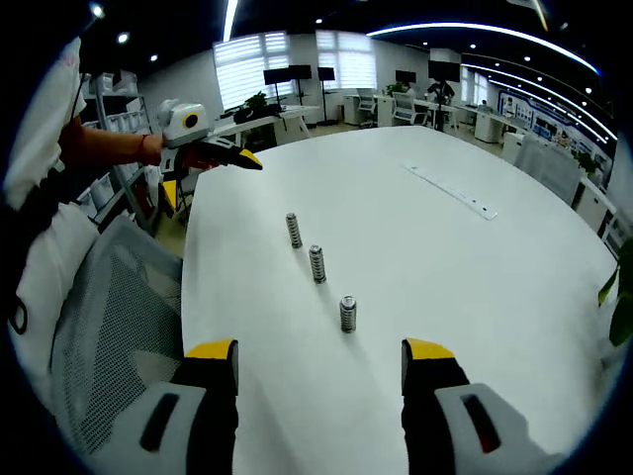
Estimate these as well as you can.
For the surface at (436,97) and the surface at (213,251), which is farther from the camera? surface at (436,97)
For the surface at (293,316) and the surface at (408,143), which is farther from the camera? surface at (408,143)
For the surface at (432,294) and the surface at (434,92), which is farther from the camera? surface at (434,92)
Find the real distance, not the image one, between the surface at (408,143) and the surface at (434,92). Use centimeters. Leave out the unit. 390.9
For this image, determine the depth of the surface at (372,115). Use centimeters. Leave out the unit. 357.1
Kindly provide the distance between the surface at (432,294) and the surface at (436,97). Use centimeters. Leave out the unit. 450.0
